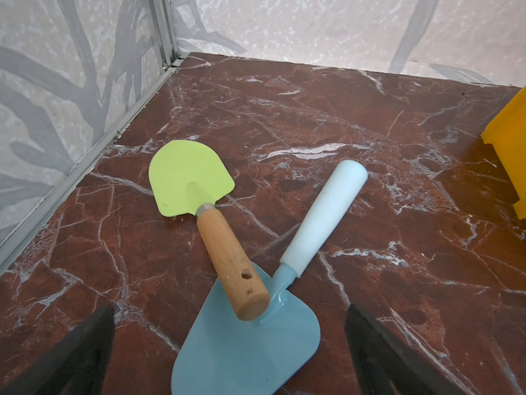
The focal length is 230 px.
In this image, the blue trowel located at (248, 342) sits on the gripper's right.
To be level with the blue trowel located at (248, 342), the gripper must still advance 20 millimetres.
For the fingertips to be even with the green trowel located at (191, 178), the arm must advance 142 millimetres.
